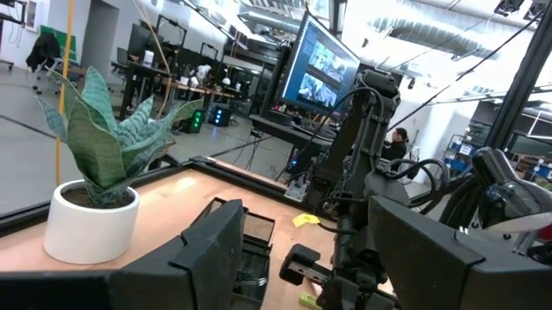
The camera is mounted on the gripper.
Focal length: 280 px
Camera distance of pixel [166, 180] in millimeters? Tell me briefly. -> I'd estimate 669 mm.
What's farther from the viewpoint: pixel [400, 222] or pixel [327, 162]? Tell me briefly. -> The more distant is pixel [327, 162].
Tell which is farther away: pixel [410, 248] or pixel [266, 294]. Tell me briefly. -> Pixel [266, 294] is further away.
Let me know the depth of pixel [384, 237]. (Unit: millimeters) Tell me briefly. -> 92 mm or so.
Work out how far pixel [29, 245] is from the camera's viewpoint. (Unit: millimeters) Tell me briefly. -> Its depth is about 342 mm.
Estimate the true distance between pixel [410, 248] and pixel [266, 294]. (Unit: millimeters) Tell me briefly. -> About 365 mm, straight-line.
